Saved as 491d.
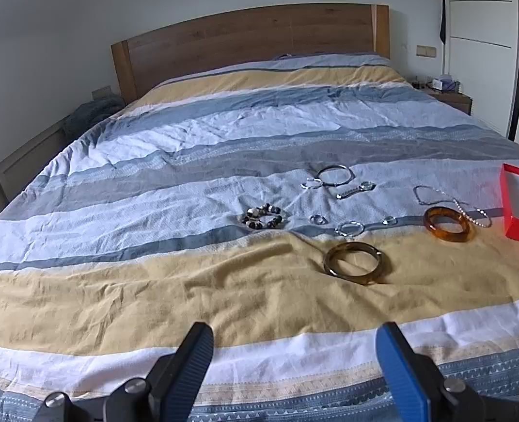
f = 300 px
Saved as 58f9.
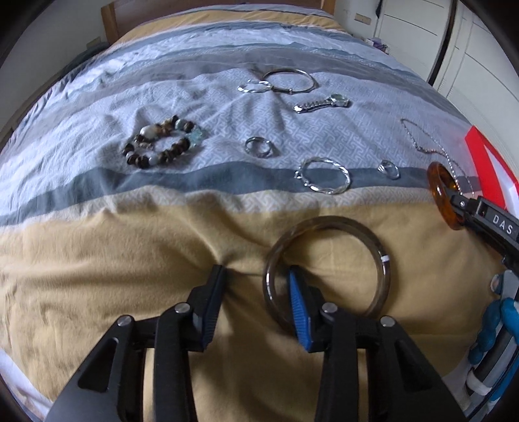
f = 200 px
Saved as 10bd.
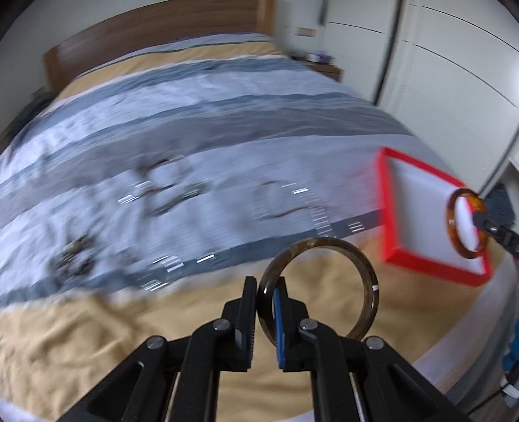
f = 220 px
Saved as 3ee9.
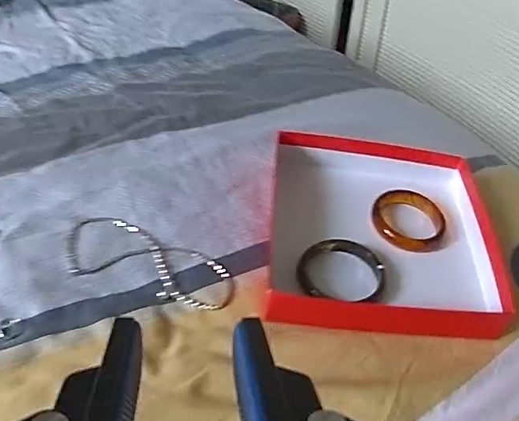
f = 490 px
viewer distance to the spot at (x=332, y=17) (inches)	63.8
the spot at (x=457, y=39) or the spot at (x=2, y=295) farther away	spot at (x=457, y=39)
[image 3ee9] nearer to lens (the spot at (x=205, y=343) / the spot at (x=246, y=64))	spot at (x=205, y=343)
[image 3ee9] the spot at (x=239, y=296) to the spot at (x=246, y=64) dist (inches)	17.1
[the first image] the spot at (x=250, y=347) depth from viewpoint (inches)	10.8
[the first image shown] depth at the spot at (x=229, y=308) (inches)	12.5
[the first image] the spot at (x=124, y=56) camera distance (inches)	67.8
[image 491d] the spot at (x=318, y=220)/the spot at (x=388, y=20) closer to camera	spot at (x=318, y=220)
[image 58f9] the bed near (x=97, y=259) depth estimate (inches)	3.5
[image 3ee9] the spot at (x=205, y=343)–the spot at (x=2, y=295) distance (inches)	6.5
